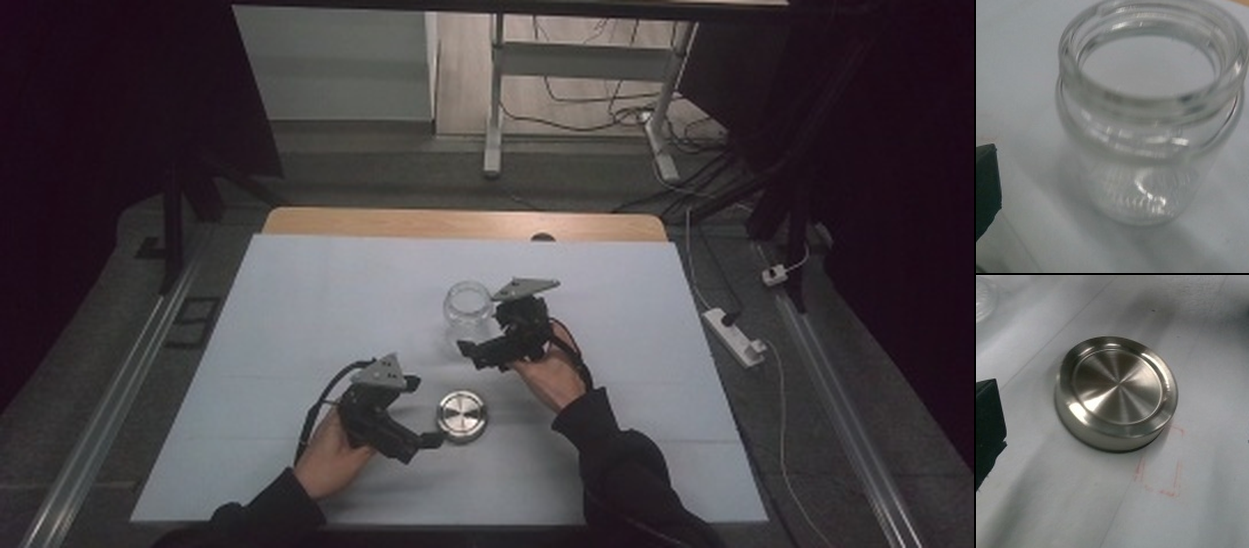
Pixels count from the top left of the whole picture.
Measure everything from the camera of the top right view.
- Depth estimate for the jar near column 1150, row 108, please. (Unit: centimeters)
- 19.9cm.
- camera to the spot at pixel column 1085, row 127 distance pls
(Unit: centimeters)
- 19.1cm.
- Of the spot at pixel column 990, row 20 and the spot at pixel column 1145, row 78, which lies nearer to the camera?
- The spot at pixel column 1145, row 78.
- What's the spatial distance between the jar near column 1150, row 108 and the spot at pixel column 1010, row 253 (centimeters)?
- 13.8cm.
